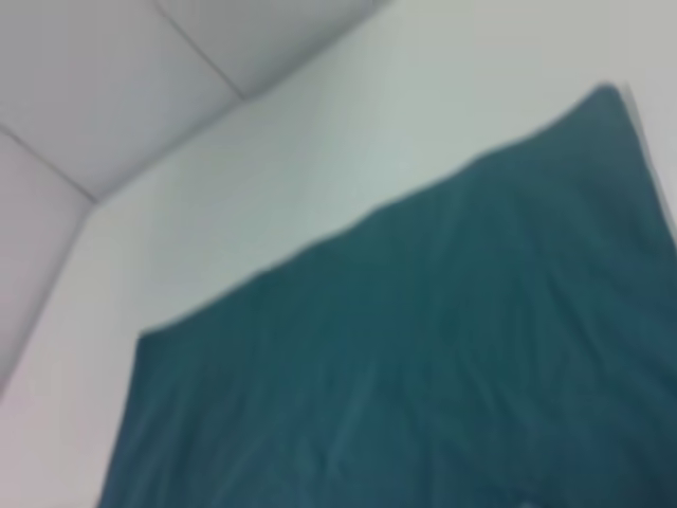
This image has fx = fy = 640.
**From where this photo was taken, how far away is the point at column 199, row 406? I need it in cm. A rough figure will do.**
Roughly 55 cm from the viewpoint.

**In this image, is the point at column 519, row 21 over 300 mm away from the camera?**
yes

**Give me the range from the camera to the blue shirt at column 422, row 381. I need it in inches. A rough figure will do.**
The depth is 16 in.

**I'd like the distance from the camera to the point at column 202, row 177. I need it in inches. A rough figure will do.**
I'd estimate 35 in.

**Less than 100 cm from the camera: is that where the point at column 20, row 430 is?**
yes

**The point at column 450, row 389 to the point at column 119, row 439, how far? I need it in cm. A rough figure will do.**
About 36 cm, straight-line.

